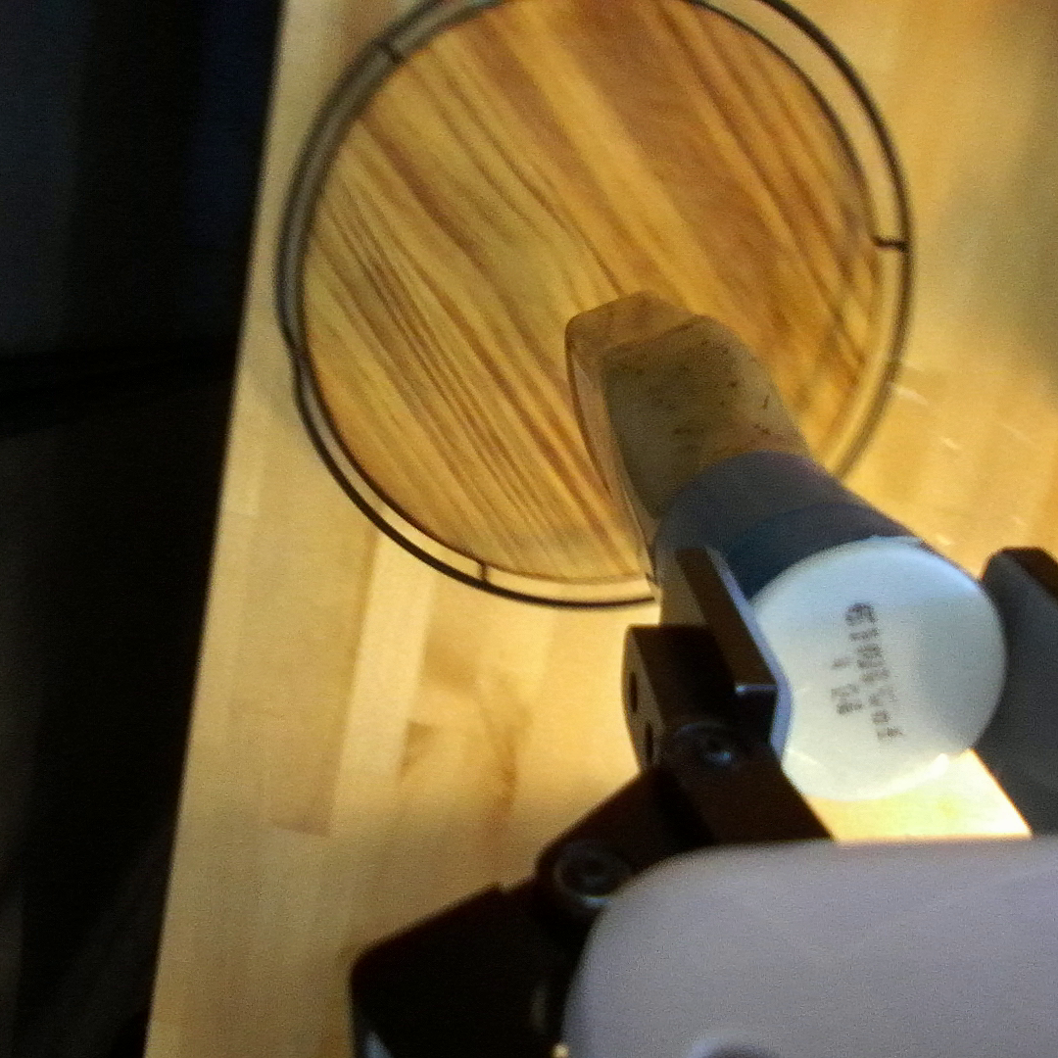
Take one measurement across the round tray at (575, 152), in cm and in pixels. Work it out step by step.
True size: about 26.2 cm
Opposite edges: (278, 302), (906, 302)
Size in the image = 906 - 278 = 628 px
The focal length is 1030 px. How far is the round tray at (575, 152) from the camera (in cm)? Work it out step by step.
Depth = focal length * true size / size in the image = 1030 * 26.2 / 628 = 43.0 cm
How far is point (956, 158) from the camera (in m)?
0.42
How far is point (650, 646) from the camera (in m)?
0.14
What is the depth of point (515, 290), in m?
0.41
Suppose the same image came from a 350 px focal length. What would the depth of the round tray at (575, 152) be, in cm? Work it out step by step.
Depth = focal length * true size / size in the image = 350 * 26.2 / 628 = 14.6 cm
